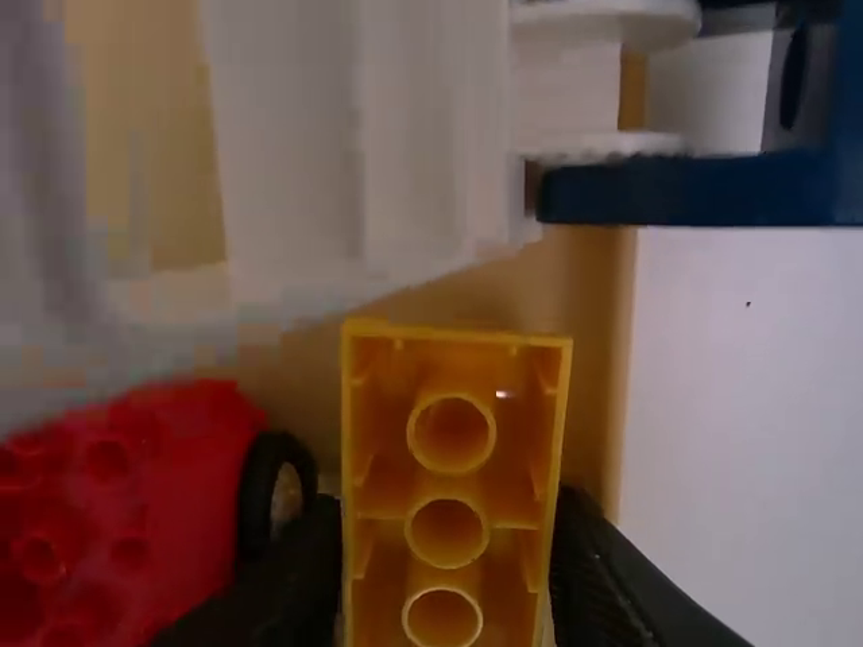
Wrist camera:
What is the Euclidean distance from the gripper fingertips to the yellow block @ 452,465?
23 mm

